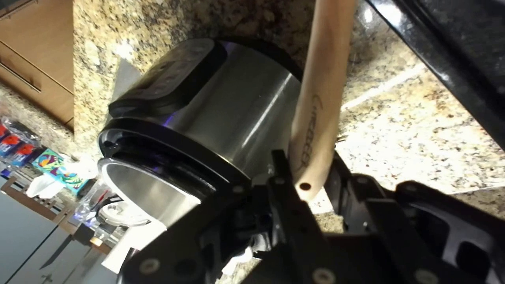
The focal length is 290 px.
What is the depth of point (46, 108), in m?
1.09
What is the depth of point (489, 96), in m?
0.23
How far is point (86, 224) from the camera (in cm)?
130.9
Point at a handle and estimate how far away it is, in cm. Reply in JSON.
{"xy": [314, 127], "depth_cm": 14.5}
